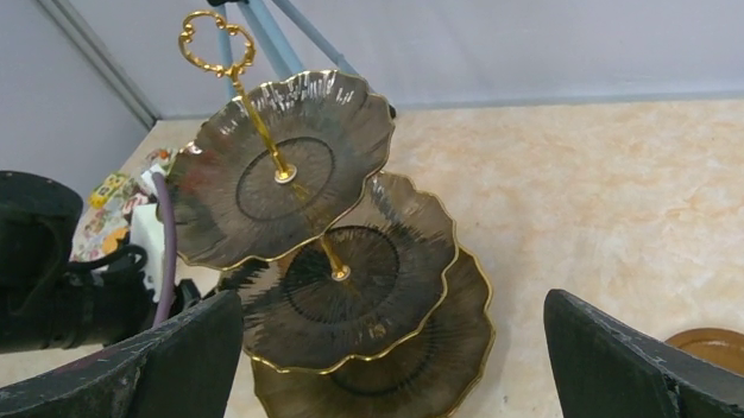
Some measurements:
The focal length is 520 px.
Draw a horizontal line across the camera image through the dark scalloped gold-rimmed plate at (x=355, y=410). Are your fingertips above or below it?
In the camera image, the fingertips are above the dark scalloped gold-rimmed plate at (x=355, y=410).
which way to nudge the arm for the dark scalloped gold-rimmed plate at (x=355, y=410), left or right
From what I can see, left.
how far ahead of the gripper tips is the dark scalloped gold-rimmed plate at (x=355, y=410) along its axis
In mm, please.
98 millimetres ahead.
